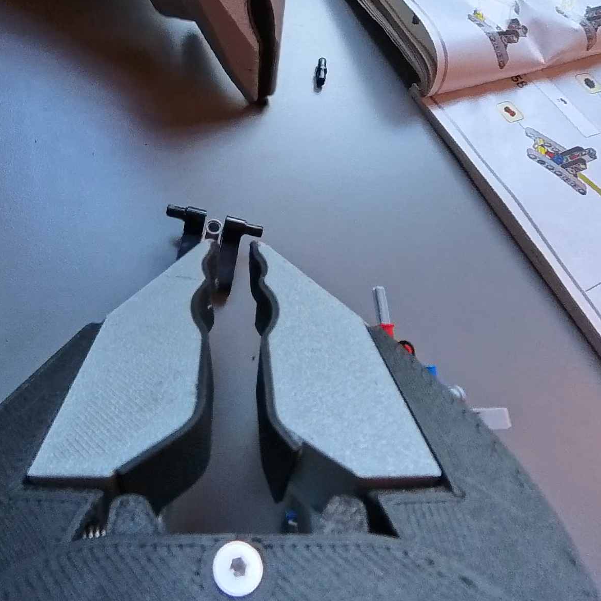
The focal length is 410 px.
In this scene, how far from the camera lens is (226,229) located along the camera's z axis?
16.7cm

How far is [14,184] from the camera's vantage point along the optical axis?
15.5cm

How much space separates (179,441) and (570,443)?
188 millimetres

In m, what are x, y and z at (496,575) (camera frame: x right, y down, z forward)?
(0.024, 0.035, 0.059)

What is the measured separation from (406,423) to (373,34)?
25.9 centimetres

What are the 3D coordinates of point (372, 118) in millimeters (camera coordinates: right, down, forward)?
(36, -100, 231)

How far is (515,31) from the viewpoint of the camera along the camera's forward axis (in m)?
0.255

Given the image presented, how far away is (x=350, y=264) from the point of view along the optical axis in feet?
0.638

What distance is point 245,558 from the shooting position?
0.053 meters

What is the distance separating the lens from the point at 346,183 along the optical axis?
21.0 cm

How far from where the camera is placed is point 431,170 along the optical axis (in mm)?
231

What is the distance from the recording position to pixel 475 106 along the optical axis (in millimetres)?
253

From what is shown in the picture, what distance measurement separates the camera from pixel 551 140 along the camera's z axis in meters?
0.259

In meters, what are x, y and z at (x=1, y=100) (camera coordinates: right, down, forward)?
(-0.137, -0.092, 0.165)
